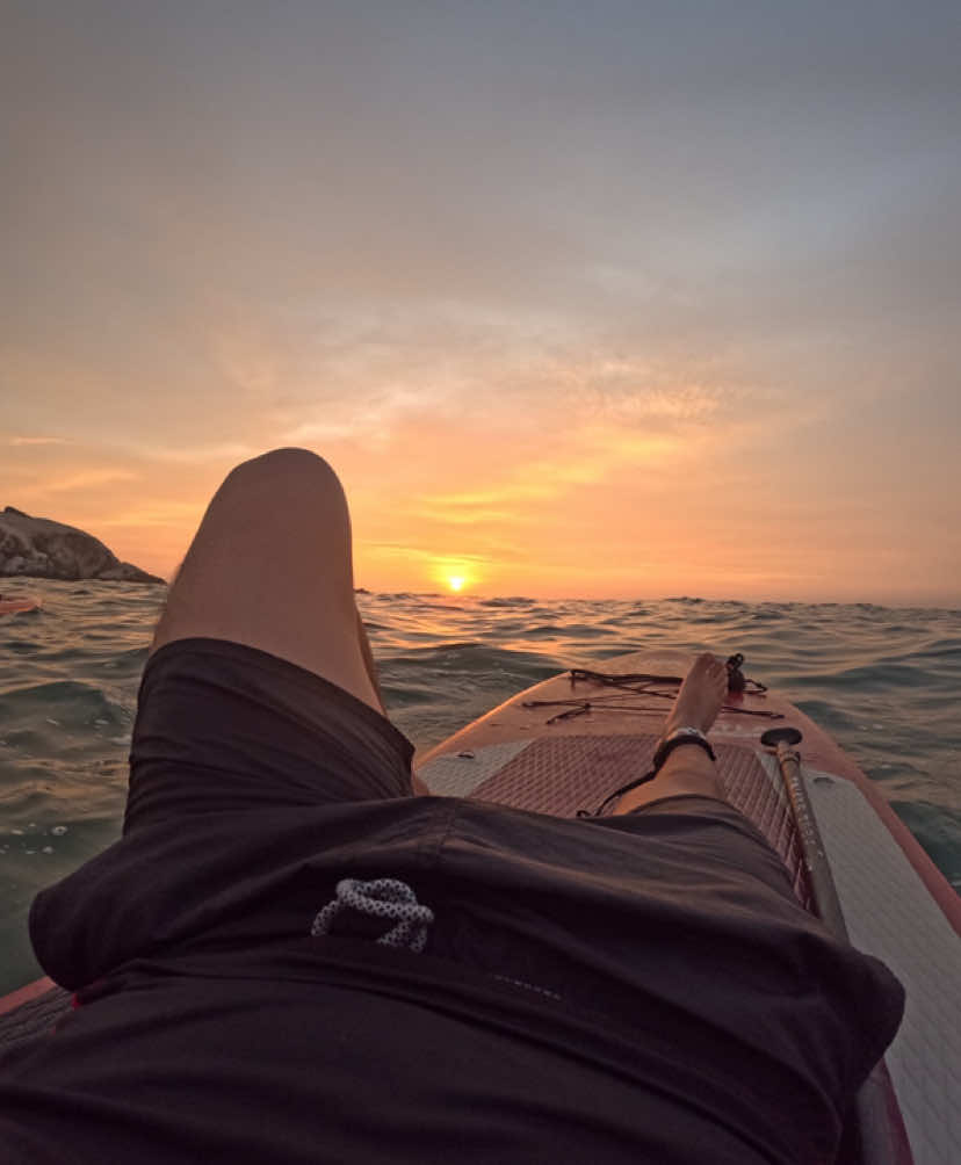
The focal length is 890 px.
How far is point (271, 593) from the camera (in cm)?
85.4
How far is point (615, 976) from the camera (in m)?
0.53
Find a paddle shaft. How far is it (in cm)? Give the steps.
Pixel: (810, 844)
Edges: (781, 742), (838, 936)
Size in the image = sqrt((838 - 781)**2 + (936 - 742)**2) = 202 px
Physical size ~ 24.9 cm
Depth = focal length * physical size / size in the image = 890 * 24.9 / 202 = 109.7 cm
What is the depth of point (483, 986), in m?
0.53
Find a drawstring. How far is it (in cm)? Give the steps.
Pixel: (380, 907)
Edges: (329, 902), (432, 921)
Size in the image = sqrt((432 - 329)**2 + (921 - 902)**2) = 105 px
Physical size ~ 6.5 cm
Depth = focal length * physical size / size in the image = 890 * 6.5 / 105 = 55.1 cm
